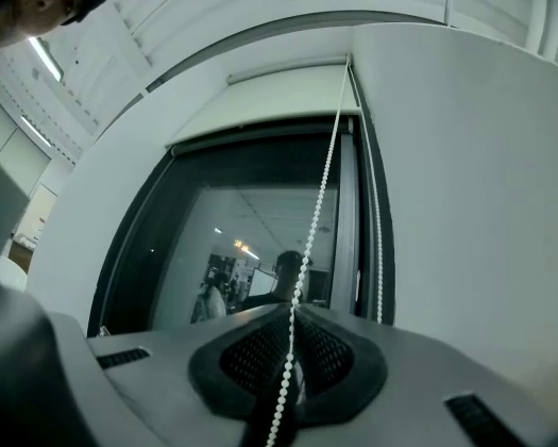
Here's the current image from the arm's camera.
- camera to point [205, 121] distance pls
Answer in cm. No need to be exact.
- 55 cm
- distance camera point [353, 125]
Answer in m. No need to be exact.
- 0.38 m
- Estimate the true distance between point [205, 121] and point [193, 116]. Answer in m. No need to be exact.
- 0.18 m
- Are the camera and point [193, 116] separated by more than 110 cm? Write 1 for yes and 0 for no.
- 0
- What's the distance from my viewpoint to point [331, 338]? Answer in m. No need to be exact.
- 0.07 m
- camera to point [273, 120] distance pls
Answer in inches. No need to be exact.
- 17 in
